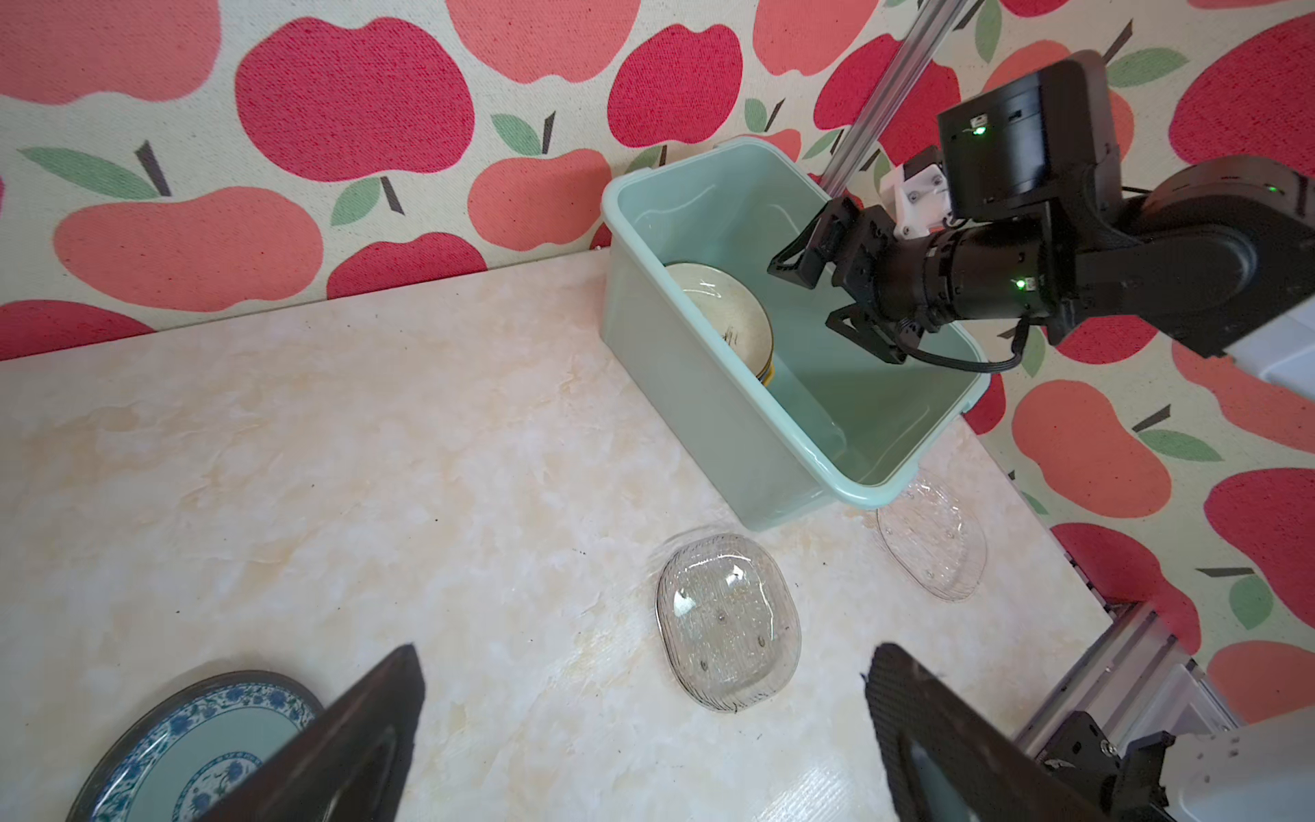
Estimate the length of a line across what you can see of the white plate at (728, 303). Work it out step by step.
Real size ~ 15.1 cm
Edge pixels: (693, 263), (771, 357)
Size in the image = sqrt((771 - 693)**2 + (357 - 263)**2) = 122 px
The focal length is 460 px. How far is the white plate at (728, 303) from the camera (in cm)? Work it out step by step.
Distance from the camera = focal length * real size / size in the image = 460 * 15.1 / 122 = 56.9 cm
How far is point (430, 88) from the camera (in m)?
0.429
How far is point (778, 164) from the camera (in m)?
0.534
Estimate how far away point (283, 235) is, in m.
0.465
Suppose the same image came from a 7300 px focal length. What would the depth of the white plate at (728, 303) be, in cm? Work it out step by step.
Distance from the camera = focal length * real size / size in the image = 7300 * 15.1 / 122 = 903.5 cm
